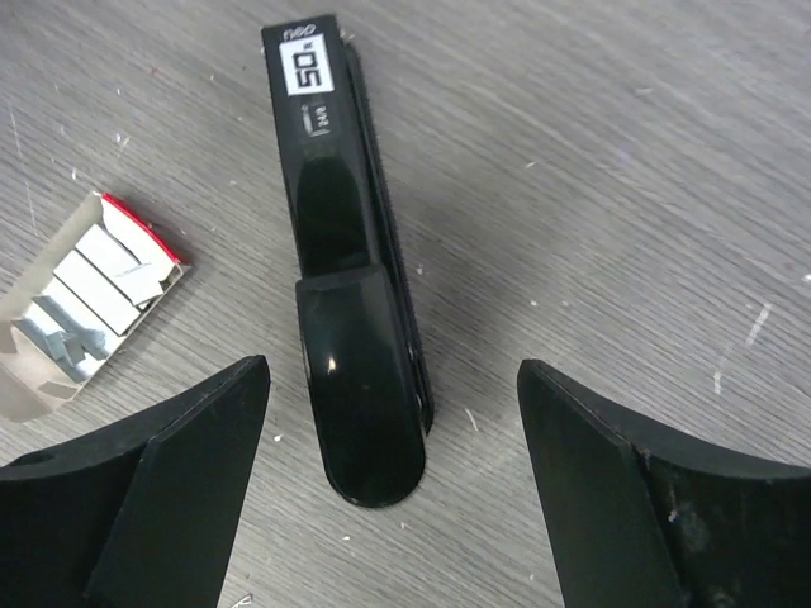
(1) What's the depth of the black stapler @ (368, 376) in this frame in inches? No need to be exact. Leave out the unit.
Solution: 5
